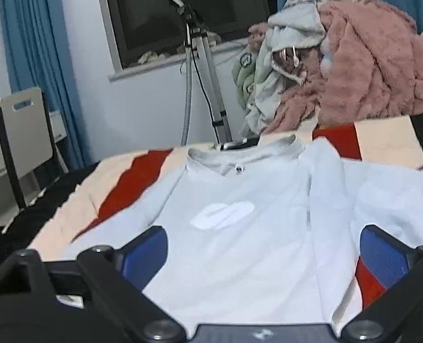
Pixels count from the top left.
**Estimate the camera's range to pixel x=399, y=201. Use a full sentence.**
The camera is separated from pixel x=399, y=201 by 0.43 metres.

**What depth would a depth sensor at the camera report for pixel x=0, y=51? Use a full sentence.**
The scene depth at pixel x=0, y=51 is 1.82 metres.

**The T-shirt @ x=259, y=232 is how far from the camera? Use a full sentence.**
The camera is separated from the T-shirt @ x=259, y=232 by 0.44 metres.

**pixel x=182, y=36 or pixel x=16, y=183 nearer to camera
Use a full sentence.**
Comparing pixel x=182, y=36 and pixel x=16, y=183, the smaller distance from the camera belongs to pixel x=16, y=183.

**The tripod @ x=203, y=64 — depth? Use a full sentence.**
The estimated depth of the tripod @ x=203, y=64 from the camera is 1.47 metres.

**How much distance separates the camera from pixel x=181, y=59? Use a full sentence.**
The camera is separated from pixel x=181, y=59 by 1.79 metres.

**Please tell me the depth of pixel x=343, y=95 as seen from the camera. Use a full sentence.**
The distance between the lens and pixel x=343, y=95 is 1.06 metres.

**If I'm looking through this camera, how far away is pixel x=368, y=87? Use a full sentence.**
Measured from the camera, pixel x=368, y=87 is 1.04 metres away.

